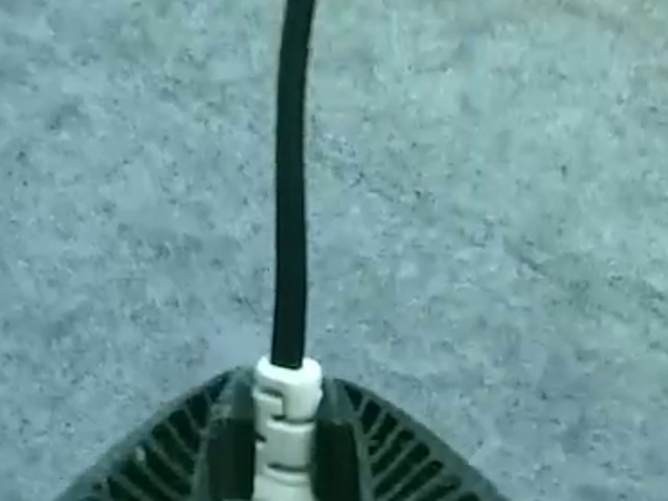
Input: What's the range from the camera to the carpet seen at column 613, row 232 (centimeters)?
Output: Around 21.9 cm.
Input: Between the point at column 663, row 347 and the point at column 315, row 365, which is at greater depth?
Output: The point at column 663, row 347 is further.
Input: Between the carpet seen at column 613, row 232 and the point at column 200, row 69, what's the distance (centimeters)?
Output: Approximately 13.8 cm.
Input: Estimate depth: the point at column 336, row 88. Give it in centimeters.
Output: About 25.2 cm from the camera.
